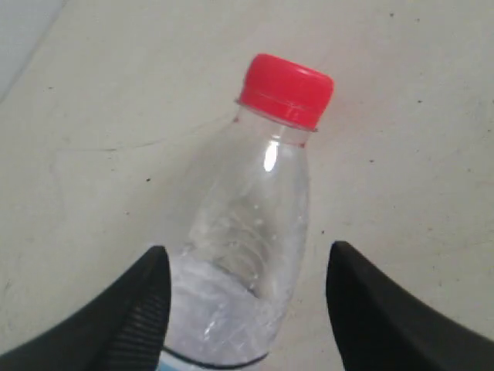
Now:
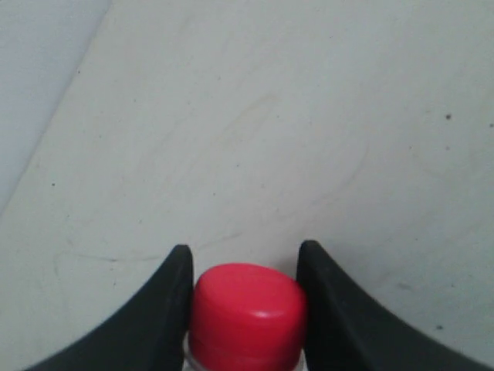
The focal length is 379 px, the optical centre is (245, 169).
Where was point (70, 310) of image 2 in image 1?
[66, 199]
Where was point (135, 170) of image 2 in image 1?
[135, 68]
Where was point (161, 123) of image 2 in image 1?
[162, 24]
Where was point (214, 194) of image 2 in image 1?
[209, 83]
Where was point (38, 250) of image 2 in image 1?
[32, 150]
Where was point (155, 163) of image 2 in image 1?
[155, 61]
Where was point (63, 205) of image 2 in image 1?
[60, 106]
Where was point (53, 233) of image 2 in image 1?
[48, 133]
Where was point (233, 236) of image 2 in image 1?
[224, 116]
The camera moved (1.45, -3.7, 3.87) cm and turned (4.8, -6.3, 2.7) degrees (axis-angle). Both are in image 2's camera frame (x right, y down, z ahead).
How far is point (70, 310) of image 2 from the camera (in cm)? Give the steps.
Same point in image 1: (66, 199)
Lens distortion: small
With the camera's turn undone = (66, 199) rotated by (-4.8, 6.3, -2.7) degrees = (115, 236)
Shift in y = 236 - 310 = -74 px
Pixels from centre = 236 - 169 = 67 px
Depth = (focal length * move down - pixels from centre * move ahead) / shift = (379 * (-3.7) - 67 * 3.87) / (-74) = (-1402.3 - 259.29) / (-74) = -1661.59 / (-74) = 22.5 cm
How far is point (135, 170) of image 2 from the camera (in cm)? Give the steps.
Same point in image 1: (135, 68)
Lens distortion: small
With the camera's turn undone = (135, 68) rotated by (-4.8, 6.3, -2.7) degrees = (177, 108)
Shift in y = 108 - 170 = -62 px
Pixels from centre = 108 - 169 = -61 px
Depth = (focal length * move down - pixels from centre * move ahead) / shift = (379 * (-3.7) - (-61) * 3.87) / (-62) = (-1402.3 - (-236.07)) / (-62) = -1166.23 / (-62) = 18.8 cm
